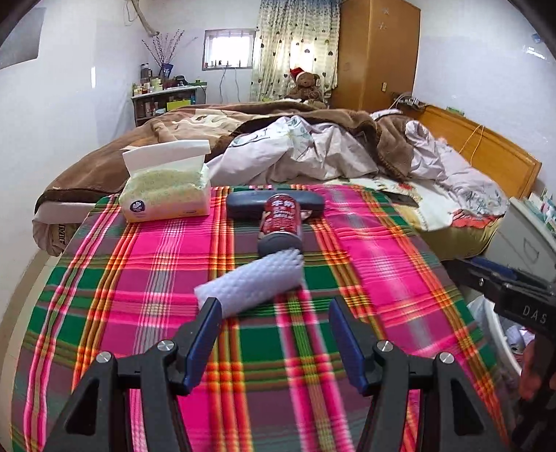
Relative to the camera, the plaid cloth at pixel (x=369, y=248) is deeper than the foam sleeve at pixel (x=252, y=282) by 9.5 centimetres.
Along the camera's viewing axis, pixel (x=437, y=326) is 19.2 centimetres out.
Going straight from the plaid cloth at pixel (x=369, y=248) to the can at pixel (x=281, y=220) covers 13.6 centimetres.
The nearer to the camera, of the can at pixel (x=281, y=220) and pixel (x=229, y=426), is pixel (x=229, y=426).
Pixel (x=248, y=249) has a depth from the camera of 27.3 centimetres.
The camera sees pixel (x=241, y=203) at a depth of 30.8 centimetres.
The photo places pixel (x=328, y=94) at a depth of 220.1 centimetres.
